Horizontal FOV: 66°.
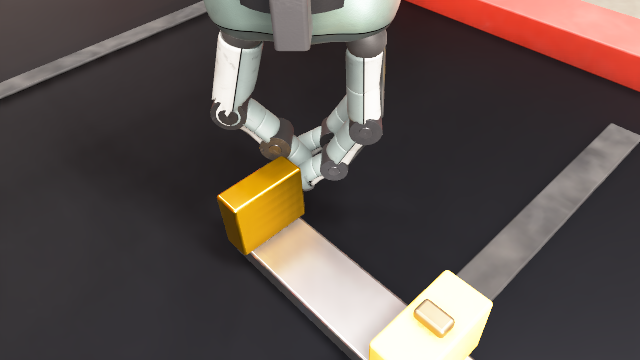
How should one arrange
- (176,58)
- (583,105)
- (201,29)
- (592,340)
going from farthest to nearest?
1. (201,29)
2. (176,58)
3. (583,105)
4. (592,340)

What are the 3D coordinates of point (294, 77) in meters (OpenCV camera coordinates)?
(-0.023, -0.092, 0.444)

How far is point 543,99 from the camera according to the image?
405mm

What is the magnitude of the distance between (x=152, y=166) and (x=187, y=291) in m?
0.12

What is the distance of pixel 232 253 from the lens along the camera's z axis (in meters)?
0.31

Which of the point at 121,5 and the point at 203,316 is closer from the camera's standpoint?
the point at 203,316

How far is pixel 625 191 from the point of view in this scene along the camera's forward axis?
1.085 feet

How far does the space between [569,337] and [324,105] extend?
246 millimetres

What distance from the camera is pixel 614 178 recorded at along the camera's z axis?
339mm

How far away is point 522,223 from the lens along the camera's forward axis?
30.8 cm

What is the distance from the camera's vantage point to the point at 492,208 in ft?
1.07

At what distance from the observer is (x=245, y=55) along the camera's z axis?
9.54 inches

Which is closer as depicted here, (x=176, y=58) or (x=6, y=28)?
(x=176, y=58)

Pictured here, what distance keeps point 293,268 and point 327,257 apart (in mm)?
21

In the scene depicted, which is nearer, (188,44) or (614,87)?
(614,87)

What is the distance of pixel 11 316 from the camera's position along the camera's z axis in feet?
0.93

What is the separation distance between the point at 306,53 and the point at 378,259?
24.5cm

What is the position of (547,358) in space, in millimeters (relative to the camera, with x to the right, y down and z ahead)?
(116, 91, 253)

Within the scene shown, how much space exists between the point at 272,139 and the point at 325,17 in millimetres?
93

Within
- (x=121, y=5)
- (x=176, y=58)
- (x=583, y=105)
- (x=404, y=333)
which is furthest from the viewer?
(x=121, y=5)

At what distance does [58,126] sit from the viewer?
1.342 feet

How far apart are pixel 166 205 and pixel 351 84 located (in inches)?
6.65

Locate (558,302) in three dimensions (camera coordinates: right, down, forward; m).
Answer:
(0.132, 0.068, 0.275)
